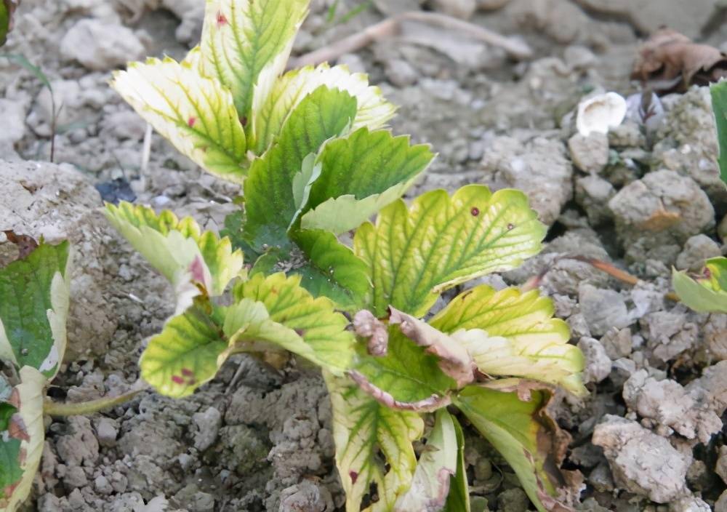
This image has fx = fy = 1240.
As far as I can tell, the small stone at 642,460 is 391mm from the camera.
From the lens, the green strawberry leaf at 444,244 is about 392mm away.
Looking through the camera, the thin dead stick at 395,28 is about 567mm away.
Depth comparison of the pebble at 101,45 and the leaf stem at 86,405: the farther is the pebble.
As the crow flies, the green strawberry leaf at 444,244 to the small stone at 642,460 is 92mm.
The z-distance from the camera to the spot at 325,162 is 381mm.
